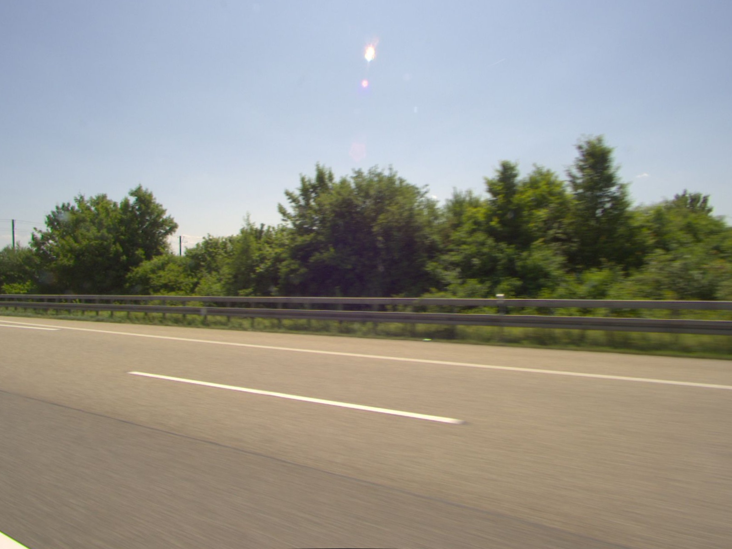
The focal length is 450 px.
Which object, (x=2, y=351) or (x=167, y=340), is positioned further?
(x=167, y=340)

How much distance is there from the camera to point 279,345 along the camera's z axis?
478 inches

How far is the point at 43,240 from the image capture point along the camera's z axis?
31.6 m

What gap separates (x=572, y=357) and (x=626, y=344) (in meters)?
1.93

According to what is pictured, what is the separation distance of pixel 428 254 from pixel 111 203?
24962mm

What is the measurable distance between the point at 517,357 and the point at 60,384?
907 centimetres

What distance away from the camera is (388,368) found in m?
8.63

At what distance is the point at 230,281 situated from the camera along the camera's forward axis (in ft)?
73.8

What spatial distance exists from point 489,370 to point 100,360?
809 cm

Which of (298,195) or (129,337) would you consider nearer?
(129,337)

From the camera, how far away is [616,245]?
54.1 feet

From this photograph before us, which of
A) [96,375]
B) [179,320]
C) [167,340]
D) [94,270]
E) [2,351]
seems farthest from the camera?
[94,270]

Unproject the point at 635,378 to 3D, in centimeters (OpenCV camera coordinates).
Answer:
(464, 172, 799)

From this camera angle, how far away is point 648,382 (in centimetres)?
765

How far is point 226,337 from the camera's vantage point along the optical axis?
46.3ft

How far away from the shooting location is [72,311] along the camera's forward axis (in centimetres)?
2374

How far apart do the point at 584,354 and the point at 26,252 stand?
130ft

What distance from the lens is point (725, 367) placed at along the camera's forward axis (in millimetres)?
9228

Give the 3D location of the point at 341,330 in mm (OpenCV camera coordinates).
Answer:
(-826, 1802, 14940)

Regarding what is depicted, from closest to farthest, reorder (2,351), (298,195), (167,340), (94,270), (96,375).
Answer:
(96,375) → (2,351) → (167,340) → (298,195) → (94,270)

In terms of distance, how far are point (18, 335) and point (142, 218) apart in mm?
15940

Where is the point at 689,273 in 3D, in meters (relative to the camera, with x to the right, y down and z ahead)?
(10.23, -0.03, 14.84)
